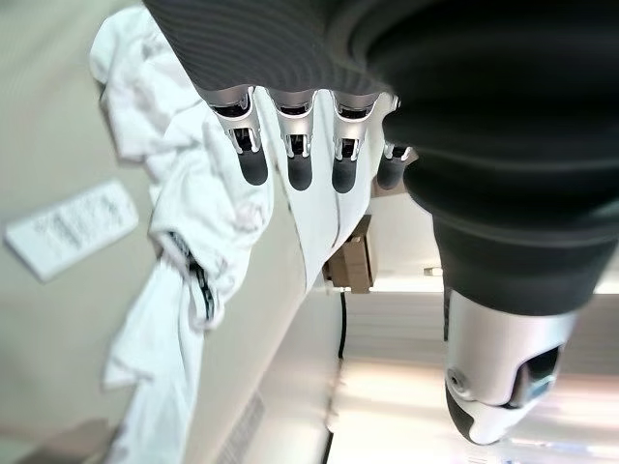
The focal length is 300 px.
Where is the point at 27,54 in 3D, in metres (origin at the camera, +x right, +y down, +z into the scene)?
(-0.230, -0.157, 0.235)

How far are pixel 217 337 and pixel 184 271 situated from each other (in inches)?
4.67

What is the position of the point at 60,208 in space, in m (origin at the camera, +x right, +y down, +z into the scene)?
(-0.221, -0.037, 0.260)

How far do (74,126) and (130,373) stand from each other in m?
0.244

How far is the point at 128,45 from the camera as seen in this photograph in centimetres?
29.4

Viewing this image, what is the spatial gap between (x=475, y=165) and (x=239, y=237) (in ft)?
1.350

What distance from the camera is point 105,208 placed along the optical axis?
292 millimetres

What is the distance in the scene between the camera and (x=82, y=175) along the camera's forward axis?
27.5 centimetres

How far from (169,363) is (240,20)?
375 mm

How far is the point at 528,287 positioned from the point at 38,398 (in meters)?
0.384

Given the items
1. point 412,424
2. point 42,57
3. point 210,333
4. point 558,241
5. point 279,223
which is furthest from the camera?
point 412,424

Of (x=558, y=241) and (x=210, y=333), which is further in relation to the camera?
(x=210, y=333)

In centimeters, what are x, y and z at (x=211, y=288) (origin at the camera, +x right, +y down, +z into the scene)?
(-13.6, 4.8, 38.8)

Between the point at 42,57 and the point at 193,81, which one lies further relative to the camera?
the point at 42,57

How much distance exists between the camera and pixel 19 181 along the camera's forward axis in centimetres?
23.7

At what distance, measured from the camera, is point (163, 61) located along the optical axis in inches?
12.56

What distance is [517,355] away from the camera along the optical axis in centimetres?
6.0

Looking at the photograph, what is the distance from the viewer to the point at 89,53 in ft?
0.908

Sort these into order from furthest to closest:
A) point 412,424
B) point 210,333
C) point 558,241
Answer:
point 412,424 → point 210,333 → point 558,241

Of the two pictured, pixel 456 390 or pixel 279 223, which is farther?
pixel 279 223

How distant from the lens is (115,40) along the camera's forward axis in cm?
28.8

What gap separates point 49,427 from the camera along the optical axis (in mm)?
285

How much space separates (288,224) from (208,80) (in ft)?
1.895
